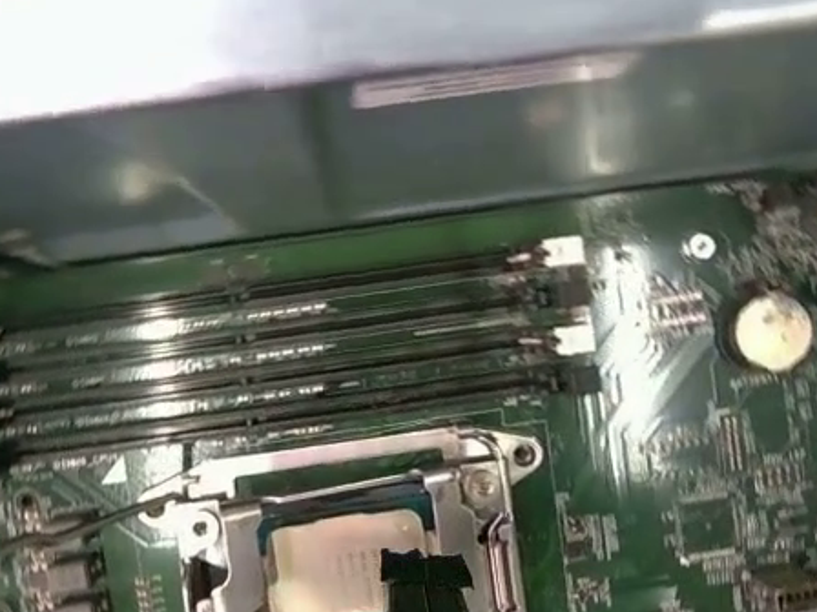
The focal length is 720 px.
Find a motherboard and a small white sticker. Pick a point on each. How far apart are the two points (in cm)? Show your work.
Motherboard: at (706, 514), depth ≈ 18.8 cm
Small white sticker: at (586, 68), depth ≈ 7.5 cm
Difference in the image plane ≈ 10.2 cm
Depth difference = 18.8 − 7.5 = 11.3 cm
Total distance = √(difference in the image plane² + depth difference²) = √(10.2² + 11.3²) = 15.2 cm
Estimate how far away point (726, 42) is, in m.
0.073
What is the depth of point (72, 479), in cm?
18.2
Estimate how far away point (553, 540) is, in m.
0.186
